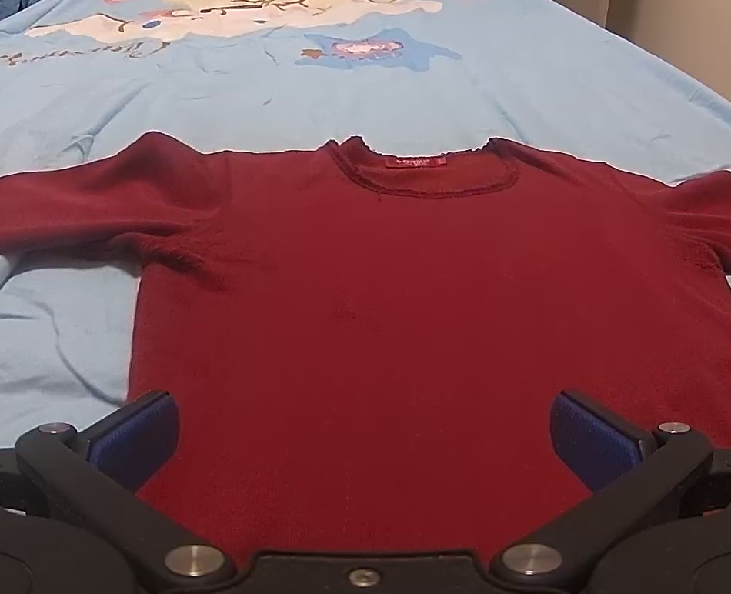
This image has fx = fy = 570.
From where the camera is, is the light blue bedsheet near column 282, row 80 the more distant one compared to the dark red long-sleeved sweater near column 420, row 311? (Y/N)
Y
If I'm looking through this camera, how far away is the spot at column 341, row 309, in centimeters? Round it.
It's 36 cm away.
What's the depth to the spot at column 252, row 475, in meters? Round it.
Depth: 0.26 m.
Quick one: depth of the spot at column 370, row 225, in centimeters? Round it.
Close to 44 cm.
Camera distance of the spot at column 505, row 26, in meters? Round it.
It's 1.05 m away.
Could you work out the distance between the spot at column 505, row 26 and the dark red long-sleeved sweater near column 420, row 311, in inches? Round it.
About 36 in.
